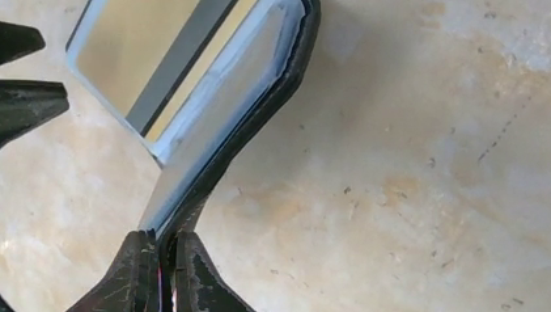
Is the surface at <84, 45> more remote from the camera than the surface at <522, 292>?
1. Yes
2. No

1

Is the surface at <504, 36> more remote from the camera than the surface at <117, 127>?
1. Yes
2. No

2

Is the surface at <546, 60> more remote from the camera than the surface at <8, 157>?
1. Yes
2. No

2

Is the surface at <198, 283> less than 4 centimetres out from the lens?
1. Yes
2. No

2

